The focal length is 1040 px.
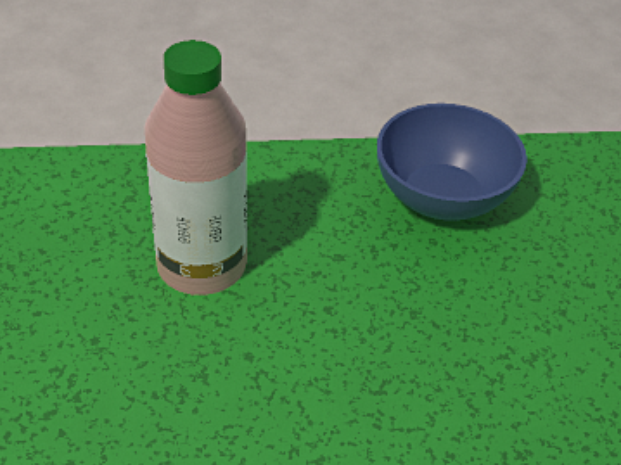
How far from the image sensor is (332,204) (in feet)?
2.259

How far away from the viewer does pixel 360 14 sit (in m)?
1.919

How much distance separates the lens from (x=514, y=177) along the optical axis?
67.4 centimetres

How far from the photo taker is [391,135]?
696 millimetres

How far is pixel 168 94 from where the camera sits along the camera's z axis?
0.546 meters

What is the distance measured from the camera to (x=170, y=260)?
0.613m

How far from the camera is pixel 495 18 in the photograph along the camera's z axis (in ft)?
6.327

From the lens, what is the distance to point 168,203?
0.579m

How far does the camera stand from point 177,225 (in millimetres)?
588
